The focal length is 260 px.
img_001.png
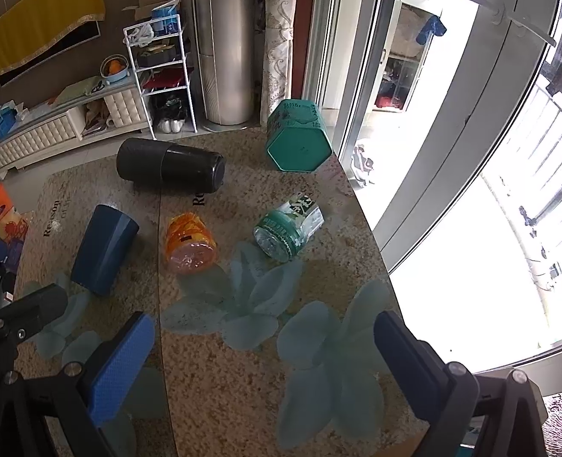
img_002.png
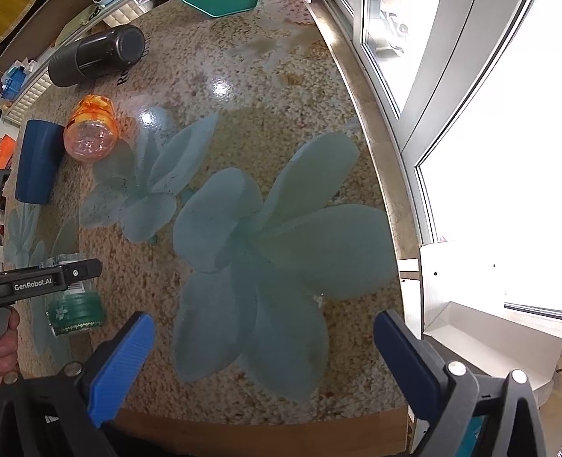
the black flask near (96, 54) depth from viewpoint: 22.1 cm.
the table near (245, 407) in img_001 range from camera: 25.5 cm.
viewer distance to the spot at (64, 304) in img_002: 16.8 cm.
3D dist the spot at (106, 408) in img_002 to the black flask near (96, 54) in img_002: 37.8 cm.
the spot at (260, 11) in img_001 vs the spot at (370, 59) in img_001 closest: The spot at (370, 59) in img_001.
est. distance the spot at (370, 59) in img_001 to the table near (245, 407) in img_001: 107.7 cm.
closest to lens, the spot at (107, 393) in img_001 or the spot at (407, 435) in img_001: The spot at (107, 393) in img_001.
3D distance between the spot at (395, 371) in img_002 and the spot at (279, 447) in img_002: 17.6 cm.
